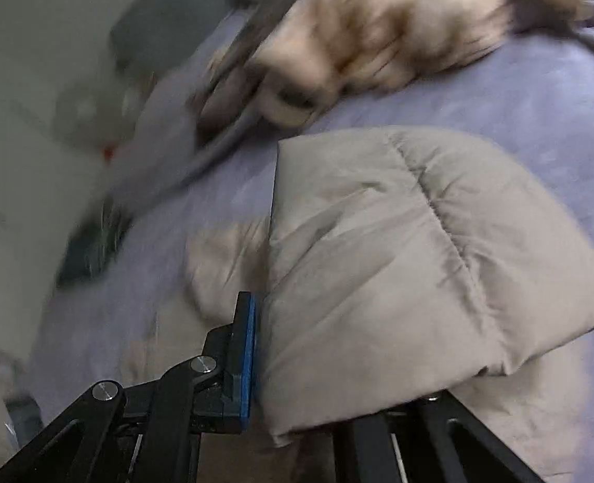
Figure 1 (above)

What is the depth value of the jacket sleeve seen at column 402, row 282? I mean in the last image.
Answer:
0.082 metres
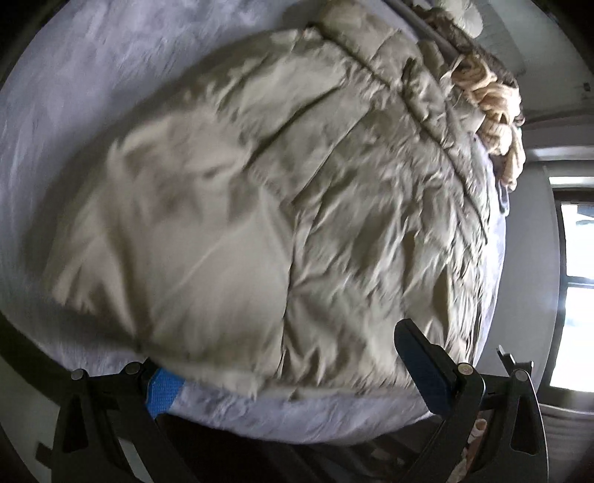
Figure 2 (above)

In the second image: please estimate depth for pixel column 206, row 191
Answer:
0.122 metres
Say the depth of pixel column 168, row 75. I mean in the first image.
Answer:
1.353 metres
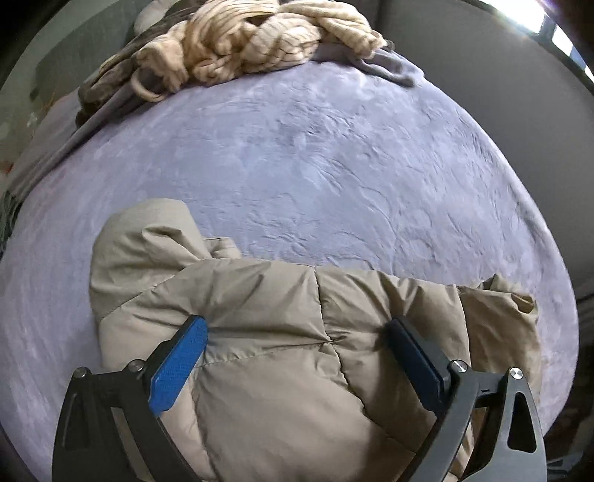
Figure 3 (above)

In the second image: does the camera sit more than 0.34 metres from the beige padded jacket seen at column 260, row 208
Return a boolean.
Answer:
False
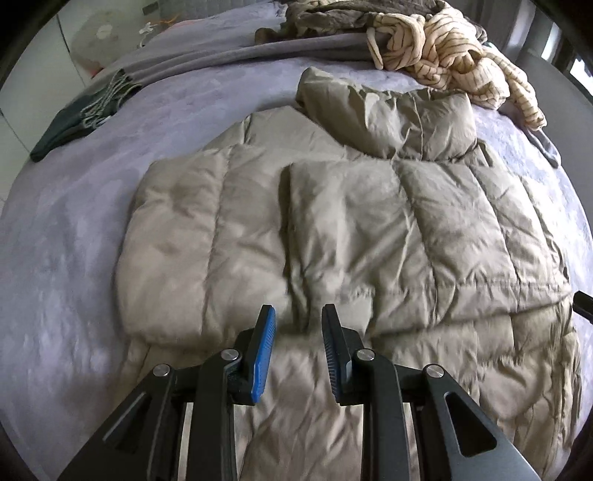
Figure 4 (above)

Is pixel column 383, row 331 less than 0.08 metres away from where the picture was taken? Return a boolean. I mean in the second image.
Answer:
False
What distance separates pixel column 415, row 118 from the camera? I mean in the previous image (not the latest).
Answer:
0.297 metres
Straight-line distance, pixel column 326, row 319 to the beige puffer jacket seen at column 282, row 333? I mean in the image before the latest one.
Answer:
0.023 metres
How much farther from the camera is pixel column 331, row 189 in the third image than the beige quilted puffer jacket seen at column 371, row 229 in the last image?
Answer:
0.079 metres
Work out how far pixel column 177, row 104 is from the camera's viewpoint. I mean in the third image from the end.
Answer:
0.112 metres
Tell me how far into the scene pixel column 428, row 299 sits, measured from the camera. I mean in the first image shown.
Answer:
0.077 metres
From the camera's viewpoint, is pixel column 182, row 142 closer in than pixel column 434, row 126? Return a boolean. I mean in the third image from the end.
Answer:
True
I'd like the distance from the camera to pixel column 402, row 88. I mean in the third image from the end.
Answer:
0.217 metres
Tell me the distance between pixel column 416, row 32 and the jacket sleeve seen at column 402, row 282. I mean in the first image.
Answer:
0.367 metres
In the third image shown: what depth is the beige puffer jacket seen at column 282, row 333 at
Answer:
0.109 metres
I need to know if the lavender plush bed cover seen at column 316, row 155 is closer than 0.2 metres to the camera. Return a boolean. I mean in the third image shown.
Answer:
False
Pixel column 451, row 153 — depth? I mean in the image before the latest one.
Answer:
0.266 metres
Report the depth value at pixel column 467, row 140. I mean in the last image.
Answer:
0.193 metres
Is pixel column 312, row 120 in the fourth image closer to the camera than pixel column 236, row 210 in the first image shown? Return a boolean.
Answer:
True
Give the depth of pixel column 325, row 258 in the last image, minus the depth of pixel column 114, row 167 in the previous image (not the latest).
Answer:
-0.114 metres
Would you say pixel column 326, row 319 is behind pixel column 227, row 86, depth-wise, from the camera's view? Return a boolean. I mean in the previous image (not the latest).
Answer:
False
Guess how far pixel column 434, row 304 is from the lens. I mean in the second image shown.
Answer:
0.234 metres
